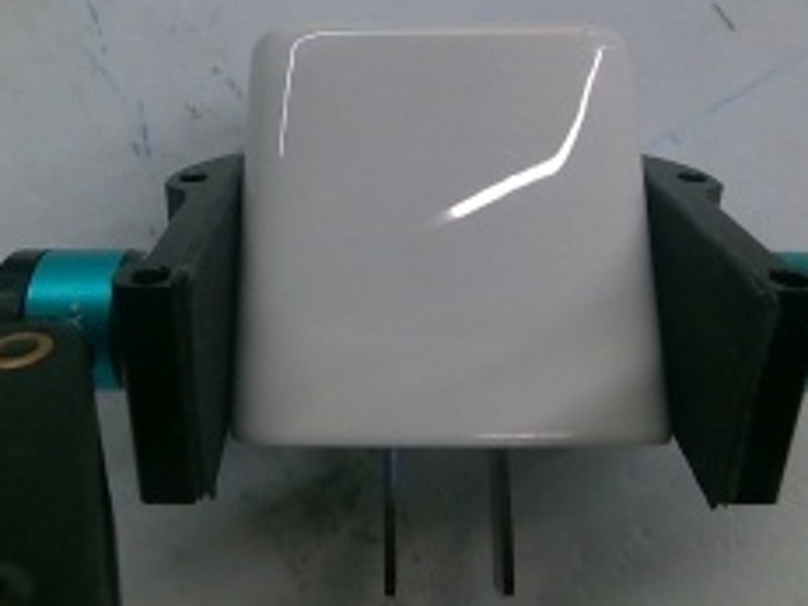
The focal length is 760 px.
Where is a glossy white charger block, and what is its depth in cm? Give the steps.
Position in the image: (445, 303)
Opposite edges: (445, 33), (451, 443)
Size in pixels = √((451 - 445)² + (443 - 33)²) = 410 px
True size ≈ 4.2 cm
Distance = focal length × true size / size in pixels = 760 × 4.2 / 410 = 7.8 cm
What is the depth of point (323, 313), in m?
0.073
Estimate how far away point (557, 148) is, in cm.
7.8
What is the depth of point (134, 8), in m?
0.125
